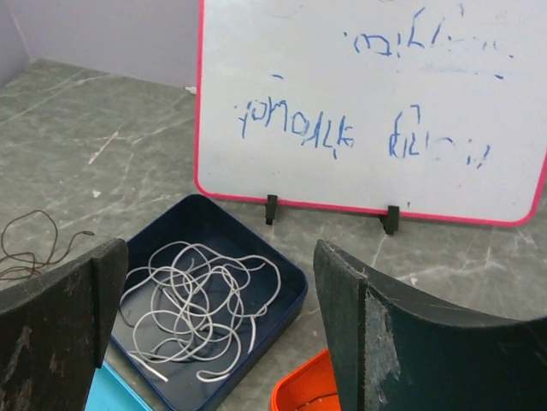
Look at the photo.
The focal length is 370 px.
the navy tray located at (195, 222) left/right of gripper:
left
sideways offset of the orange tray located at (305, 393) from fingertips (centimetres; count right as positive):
7
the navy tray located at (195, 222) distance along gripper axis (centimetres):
22
